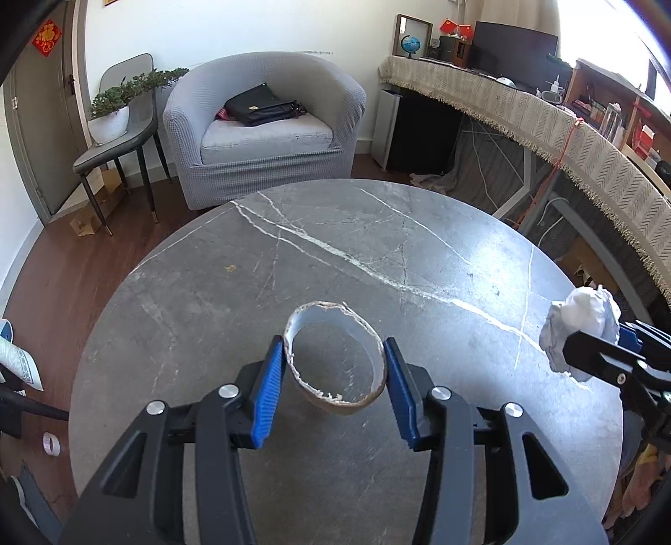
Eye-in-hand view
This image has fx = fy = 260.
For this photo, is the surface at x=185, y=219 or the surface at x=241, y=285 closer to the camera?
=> The surface at x=241, y=285
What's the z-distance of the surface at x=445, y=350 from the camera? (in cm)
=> Around 14.9 centimetres
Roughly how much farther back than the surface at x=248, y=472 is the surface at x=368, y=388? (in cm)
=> Around 3.6 centimetres
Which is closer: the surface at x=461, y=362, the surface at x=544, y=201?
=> The surface at x=461, y=362
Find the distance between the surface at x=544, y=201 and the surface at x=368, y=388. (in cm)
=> Around 109.1 centimetres
